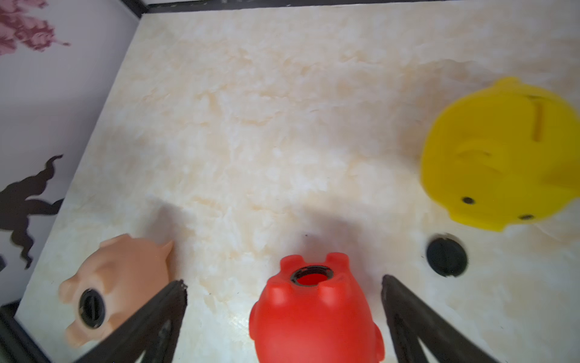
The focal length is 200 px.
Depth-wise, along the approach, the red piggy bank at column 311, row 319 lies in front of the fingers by 34 millimeters.
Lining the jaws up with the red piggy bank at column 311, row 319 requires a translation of 22 millimeters to the right and 79 millimeters down.
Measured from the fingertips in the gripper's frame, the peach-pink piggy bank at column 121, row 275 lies 197 millimeters to the left, 124 millimeters down and 106 millimeters forward.
